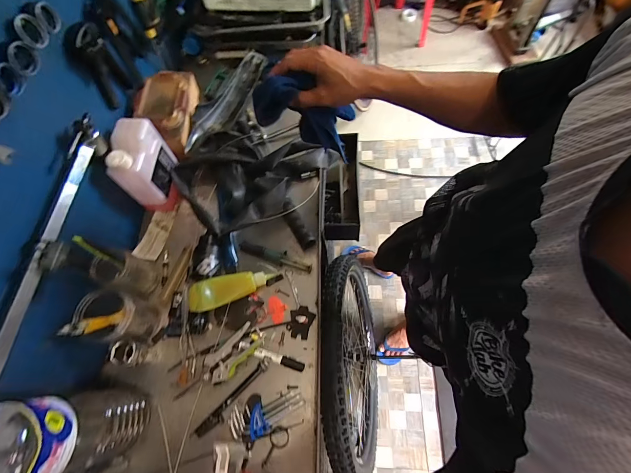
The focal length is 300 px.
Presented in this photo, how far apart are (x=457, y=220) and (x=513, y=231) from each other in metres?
0.123

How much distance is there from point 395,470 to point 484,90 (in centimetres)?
134.2

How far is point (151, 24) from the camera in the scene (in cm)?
70.0

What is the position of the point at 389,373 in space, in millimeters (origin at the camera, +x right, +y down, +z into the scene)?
(313, 579, 1287)

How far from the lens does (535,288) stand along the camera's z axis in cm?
22.5

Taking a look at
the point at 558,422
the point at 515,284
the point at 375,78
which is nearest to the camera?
the point at 558,422

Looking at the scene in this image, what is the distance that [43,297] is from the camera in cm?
46.1

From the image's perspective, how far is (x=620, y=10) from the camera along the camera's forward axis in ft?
5.338

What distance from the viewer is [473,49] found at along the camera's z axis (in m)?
1.928

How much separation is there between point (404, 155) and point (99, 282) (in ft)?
5.121

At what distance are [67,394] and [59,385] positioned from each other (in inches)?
0.78

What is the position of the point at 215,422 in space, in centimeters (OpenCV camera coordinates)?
(-17.6, 32.8, 53.5)

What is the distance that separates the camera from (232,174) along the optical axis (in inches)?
27.35

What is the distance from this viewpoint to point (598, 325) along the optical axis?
0.596 ft

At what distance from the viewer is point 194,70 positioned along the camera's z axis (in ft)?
2.925

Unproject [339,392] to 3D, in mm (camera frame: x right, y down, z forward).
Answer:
(57, 364, 712)

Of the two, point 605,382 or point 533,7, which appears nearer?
point 605,382

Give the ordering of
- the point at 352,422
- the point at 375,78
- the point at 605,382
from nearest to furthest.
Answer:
1. the point at 605,382
2. the point at 375,78
3. the point at 352,422

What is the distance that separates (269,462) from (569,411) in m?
0.477

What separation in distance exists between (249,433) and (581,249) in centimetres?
52.8

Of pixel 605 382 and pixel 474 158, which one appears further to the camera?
pixel 474 158

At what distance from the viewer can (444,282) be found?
0.386m

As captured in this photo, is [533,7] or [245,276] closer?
[245,276]
